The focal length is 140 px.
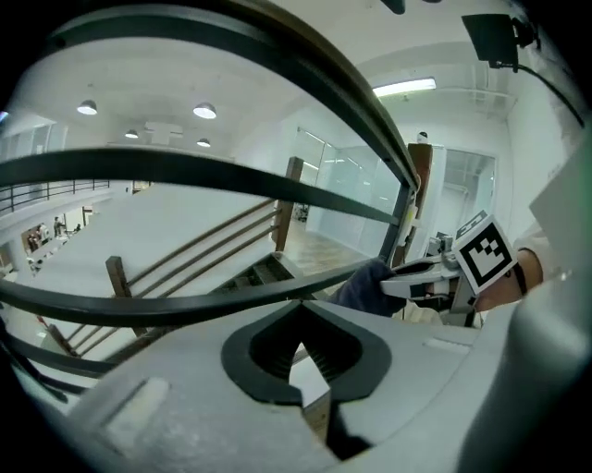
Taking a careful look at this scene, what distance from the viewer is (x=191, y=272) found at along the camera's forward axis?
4.367 feet

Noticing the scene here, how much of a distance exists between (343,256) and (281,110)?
261.2 centimetres

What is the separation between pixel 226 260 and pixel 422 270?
1.733 meters

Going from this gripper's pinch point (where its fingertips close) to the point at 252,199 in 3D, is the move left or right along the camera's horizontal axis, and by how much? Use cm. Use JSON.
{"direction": "left", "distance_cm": 52.9}

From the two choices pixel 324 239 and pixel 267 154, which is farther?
pixel 324 239

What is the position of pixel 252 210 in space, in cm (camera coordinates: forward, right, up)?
(154.1, -52.0, 24.8)

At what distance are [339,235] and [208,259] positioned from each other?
8.862ft

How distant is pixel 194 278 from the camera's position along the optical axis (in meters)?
1.350

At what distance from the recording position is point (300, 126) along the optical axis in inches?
98.50

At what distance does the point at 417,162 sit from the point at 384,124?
2.031ft

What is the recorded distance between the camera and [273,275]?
156.5 cm

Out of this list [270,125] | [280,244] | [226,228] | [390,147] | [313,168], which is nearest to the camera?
[390,147]

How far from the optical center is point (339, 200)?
23.7cm

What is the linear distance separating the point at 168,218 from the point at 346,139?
12.536 ft

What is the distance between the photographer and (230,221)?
1.435 metres

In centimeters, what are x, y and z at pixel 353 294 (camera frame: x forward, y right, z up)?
(20.9, 9.0, -10.3)

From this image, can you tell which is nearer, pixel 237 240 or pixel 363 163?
pixel 237 240

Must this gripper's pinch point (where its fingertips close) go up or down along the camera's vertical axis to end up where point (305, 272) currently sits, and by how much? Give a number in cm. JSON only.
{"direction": "down", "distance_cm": 39.0}

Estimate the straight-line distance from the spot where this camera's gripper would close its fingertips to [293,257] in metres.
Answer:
1.723

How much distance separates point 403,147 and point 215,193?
60.05 inches

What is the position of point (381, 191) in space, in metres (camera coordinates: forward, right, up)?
(2.448, 1.620, 0.788)

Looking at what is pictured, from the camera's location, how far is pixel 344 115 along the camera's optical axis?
0.646 feet

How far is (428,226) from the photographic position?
176.0 centimetres

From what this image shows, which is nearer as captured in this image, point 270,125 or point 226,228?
point 226,228

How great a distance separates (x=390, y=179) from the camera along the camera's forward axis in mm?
2290

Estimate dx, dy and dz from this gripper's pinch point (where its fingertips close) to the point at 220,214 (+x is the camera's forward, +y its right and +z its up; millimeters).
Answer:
(1263, -839, 236)

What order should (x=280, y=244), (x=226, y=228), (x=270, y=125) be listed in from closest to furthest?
(x=226, y=228), (x=280, y=244), (x=270, y=125)
